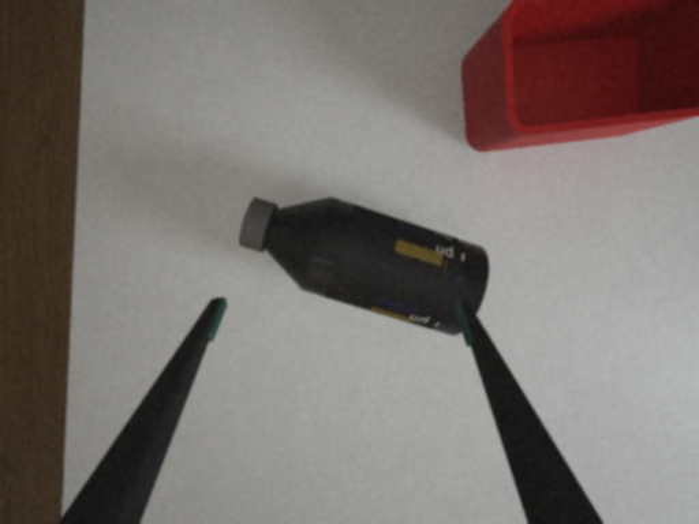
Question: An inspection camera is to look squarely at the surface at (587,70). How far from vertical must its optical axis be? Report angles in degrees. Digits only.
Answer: 0

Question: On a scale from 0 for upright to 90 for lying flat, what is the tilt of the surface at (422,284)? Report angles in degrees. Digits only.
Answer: 88

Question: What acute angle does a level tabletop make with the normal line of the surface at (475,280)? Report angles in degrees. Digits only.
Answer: 70

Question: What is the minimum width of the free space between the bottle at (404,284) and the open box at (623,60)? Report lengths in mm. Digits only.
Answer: 60

